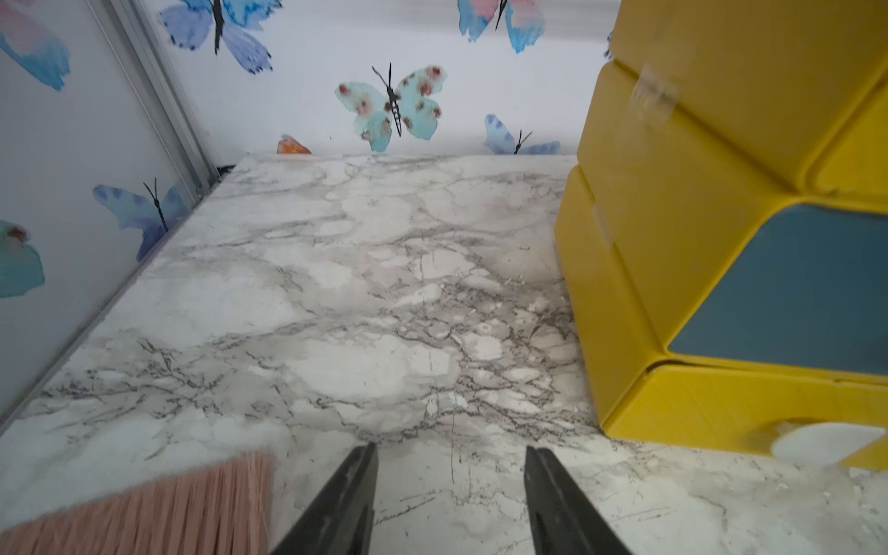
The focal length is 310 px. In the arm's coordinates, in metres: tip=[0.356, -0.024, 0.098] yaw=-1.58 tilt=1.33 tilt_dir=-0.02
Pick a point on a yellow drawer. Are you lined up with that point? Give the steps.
Yellow drawer: pixel (775, 68)
Where the gripper would land, going straight down: (440, 537)
Offset right in the picture: about 0.096 m
Offset up in the picture: about 0.074 m
Picture right, in the arm's axes = (cos(yaw), sin(yaw)) = (cos(-1.58), sin(-1.58)) = (-0.009, -1.000)
Picture up, in the arm's axes = (-sin(yaw), cos(yaw)) = (1.000, -0.009)
Move = offset right * picture right + offset up * picture up = 0.096 * (-0.009, -1.000) + 0.074 * (1.000, -0.009) = (0.073, -0.097) m
Target = tip + move = (0.356, -0.024) + (0.073, -0.097) = (0.429, -0.121) m
Distance to move = sqrt(0.073^2 + (-0.097)^2) = 0.121 m
Lined up (within 0.02 m)? 0.121 >= 0.02, so no
